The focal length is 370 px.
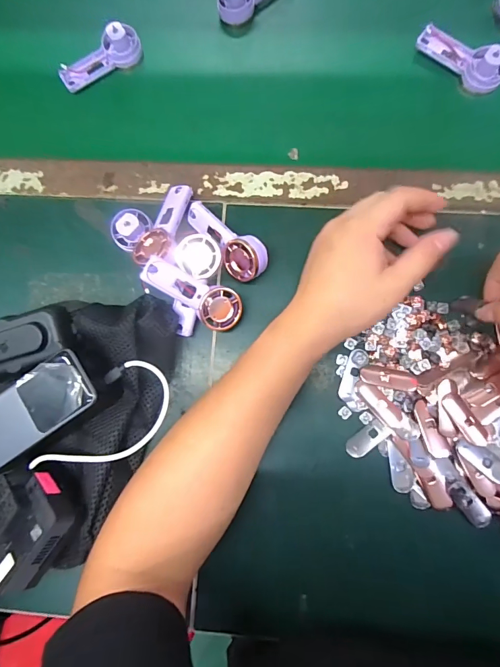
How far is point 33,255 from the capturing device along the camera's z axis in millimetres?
382

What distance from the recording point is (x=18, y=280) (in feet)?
1.246

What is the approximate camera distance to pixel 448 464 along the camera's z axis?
332 millimetres

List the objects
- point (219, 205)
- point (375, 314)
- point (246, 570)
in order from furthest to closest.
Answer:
point (219, 205), point (246, 570), point (375, 314)

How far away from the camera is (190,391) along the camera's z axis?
0.362m

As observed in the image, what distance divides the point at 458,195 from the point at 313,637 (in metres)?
0.429

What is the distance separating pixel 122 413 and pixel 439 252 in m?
0.303

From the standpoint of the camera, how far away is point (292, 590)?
0.339 m

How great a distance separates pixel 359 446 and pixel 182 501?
0.551ft

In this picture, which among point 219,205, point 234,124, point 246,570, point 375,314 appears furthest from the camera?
point 234,124

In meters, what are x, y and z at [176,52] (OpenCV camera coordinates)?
(-0.083, -0.319, 0.424)

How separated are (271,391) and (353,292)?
100 millimetres

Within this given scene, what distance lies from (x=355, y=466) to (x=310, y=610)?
0.132 m

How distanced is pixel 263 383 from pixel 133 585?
0.163m

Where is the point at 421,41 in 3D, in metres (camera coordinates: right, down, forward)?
(0.177, -0.302, 0.386)

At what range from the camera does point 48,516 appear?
29.2 centimetres

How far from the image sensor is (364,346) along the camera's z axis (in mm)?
353

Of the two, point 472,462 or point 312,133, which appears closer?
point 472,462

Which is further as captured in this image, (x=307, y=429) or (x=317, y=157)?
(x=317, y=157)

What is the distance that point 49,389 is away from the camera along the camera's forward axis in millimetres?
309

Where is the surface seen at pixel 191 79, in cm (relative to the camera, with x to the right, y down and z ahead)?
(-6.7, -29.4, 43.1)

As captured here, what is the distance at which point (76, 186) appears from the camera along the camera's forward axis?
1.290ft

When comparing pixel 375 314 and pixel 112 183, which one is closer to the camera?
pixel 375 314
